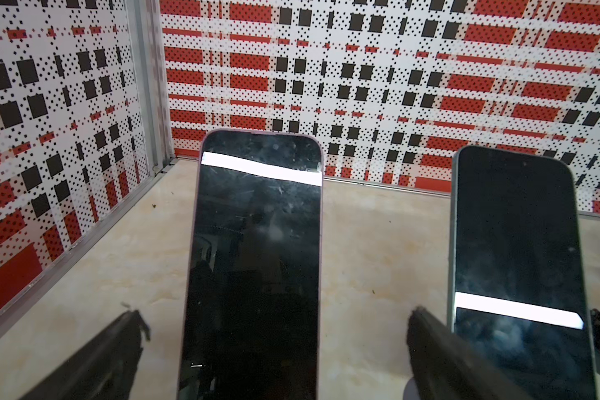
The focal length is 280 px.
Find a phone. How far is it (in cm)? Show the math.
Location: (518, 312)
Edges: (449, 289), (583, 278)
Span in the image = sqrt((583 - 449)**2 + (289 - 278)**2) = 134 px
Actual span ~ 7.6 cm
Distance = focal length * actual span / span in the image = 280 * 7.6 / 134 = 15.9 cm
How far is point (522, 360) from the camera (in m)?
0.155
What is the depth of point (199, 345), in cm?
14.4
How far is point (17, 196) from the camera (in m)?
0.298
